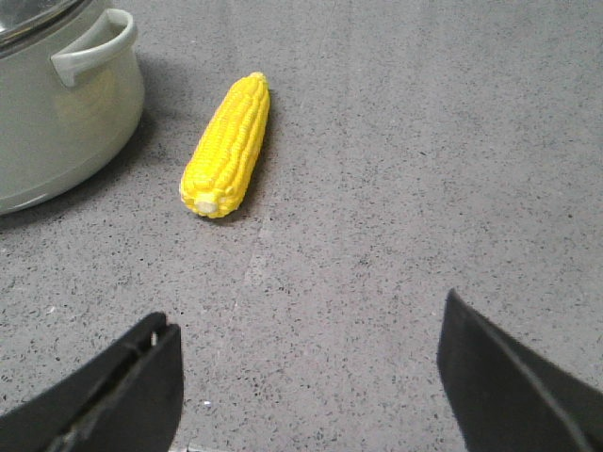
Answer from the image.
Judging by the image, how wide do you think the corn is in inches? 1.8 inches
What's the camera's distance to the corn in inches? 13.5 inches
Tell me how far into the scene the pot sits, measured from the camera. I need it in inches. 13.3 inches
How far is the pot at <72, 89> away from the corn at <217, 176> in inches? 4.7 inches
